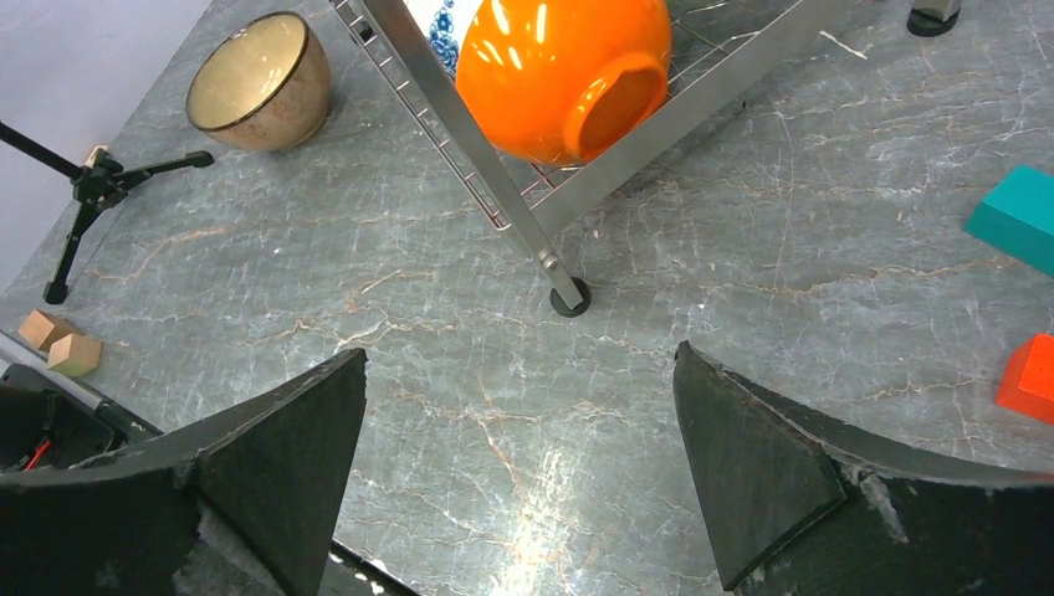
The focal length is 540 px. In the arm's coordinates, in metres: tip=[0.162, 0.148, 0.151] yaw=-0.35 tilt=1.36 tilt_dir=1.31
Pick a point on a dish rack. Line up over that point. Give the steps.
Dish rack: at (730, 62)
Going straight down, the gripper lands at: (628, 451)
Error right in the image ≈ 0.079 m
Error up in the image ≈ 0.165 m
Image right, in the arm's axes = (cos(yaw), sin(yaw)) = (cos(-0.35), sin(-0.35)) = (0.939, -0.343)
Image up, in the arm's axes = (-sin(yaw), cos(yaw)) = (0.343, 0.939)
Move = error right × image right + error up × image up = 0.079 × (0.939, -0.343) + 0.165 × (0.343, 0.939) = (0.131, 0.128) m
Goal = tip + move = (0.162, 0.148) + (0.131, 0.128) = (0.293, 0.276) m
Length of the move = √(0.131² + 0.128²) = 0.183 m
Lined up before moving (within 0.02 m)? 0.183 ≥ 0.02, so no
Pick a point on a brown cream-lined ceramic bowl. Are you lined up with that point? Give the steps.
Brown cream-lined ceramic bowl: at (242, 121)
Going straight down, the gripper lands at: (628, 451)
Error right in the image ≈ -0.267 m
Error up in the image ≈ 0.258 m
Image right, in the arm's axes = (cos(yaw), sin(yaw)) = (cos(-0.35), sin(-0.35)) = (0.939, -0.343)
Image up, in the arm's axes = (-sin(yaw), cos(yaw)) = (0.343, 0.939)
Move = error right × image right + error up × image up = -0.267 × (0.939, -0.343) + 0.258 × (0.343, 0.939) = (-0.162, 0.334) m
Goal = tip + move = (0.162, 0.148) + (-0.162, 0.334) = (0.000, 0.482) m
Length of the move = √((-0.162)² + 0.334²) = 0.371 m
Lined up (within 0.02 m)? 0.371 ≥ 0.02, so no
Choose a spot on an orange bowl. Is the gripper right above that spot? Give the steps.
Orange bowl: at (564, 58)
Going straight down, the gripper lands at: (628, 451)
Error right in the image ≈ 0.011 m (as if seen from straight overhead; perspective puts the point's pixel left of the landing spot)
Error up in the image ≈ 0.141 m
Image right, in the arm's axes = (cos(yaw), sin(yaw)) = (cos(-0.35), sin(-0.35)) = (0.939, -0.343)
Image up, in the arm's axes = (-sin(yaw), cos(yaw)) = (0.343, 0.939)
Move = error right × image right + error up × image up = 0.011 × (0.939, -0.343) + 0.141 × (0.343, 0.939) = (0.059, 0.129) m
Goal = tip + move = (0.162, 0.148) + (0.059, 0.129) = (0.221, 0.277) m
Length of the move = √(0.059² + 0.129²) = 0.142 m
Lined up (within 0.02 m)? 0.142 ≥ 0.02, so no
